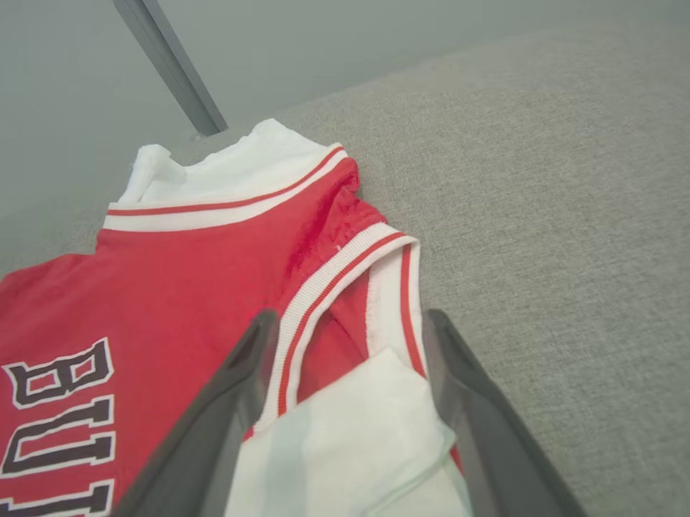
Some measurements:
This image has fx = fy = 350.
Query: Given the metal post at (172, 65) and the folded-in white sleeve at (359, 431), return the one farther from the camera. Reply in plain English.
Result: I think the metal post.
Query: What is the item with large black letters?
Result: a sleeveless sports jersey
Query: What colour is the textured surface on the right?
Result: grey
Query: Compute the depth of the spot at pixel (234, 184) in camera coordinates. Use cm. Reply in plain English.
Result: It's 21.2 cm away.
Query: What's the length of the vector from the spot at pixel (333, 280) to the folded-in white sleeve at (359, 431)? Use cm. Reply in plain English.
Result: Just about 6.2 cm.
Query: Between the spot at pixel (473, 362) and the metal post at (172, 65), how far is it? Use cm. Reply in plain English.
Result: Roughly 63.7 cm.
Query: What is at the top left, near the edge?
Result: It is a grey metal post.
